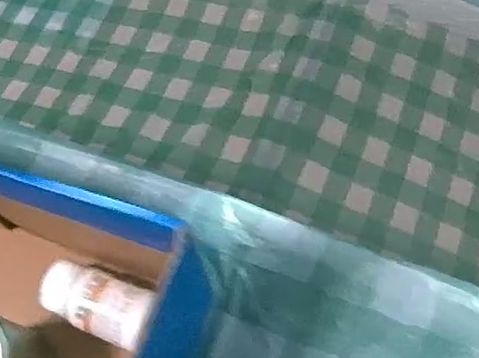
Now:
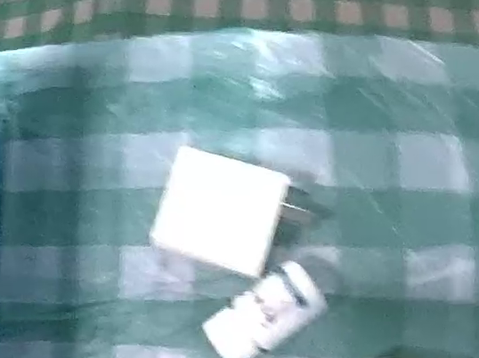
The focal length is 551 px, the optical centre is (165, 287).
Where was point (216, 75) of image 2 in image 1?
[450, 337]
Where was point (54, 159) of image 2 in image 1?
[270, 357]
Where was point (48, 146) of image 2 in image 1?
[267, 340]
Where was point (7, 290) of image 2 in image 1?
out of view
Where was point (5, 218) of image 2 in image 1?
out of view
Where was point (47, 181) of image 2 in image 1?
out of view
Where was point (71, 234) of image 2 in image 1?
out of view
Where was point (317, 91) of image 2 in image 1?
out of view
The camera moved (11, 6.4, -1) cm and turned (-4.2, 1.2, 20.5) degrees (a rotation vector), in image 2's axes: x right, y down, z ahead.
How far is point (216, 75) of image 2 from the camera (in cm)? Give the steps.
Match in image 1: (450, 337)
Lens distortion: too large to triangulate
Depth ≈ 26.4 cm
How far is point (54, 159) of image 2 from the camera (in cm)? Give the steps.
Match in image 1: (270, 357)
Lens distortion: small
With the camera's turn undone = (270, 357) rotated by (4.2, -1.2, -20.5) degrees = (268, 278)
Parallax in x = 268 − 54 = 214 px
Pixels from centre = 268 − 165 = 103 px
Depth = (focal length × move right − pixels from centre × move ahead) ÷ parallax = (551 × 11 − 103 × (-1)) ÷ 214 = (6061 − (-103)) ÷ 214 = 6164 ÷ 214 = 28.8 cm
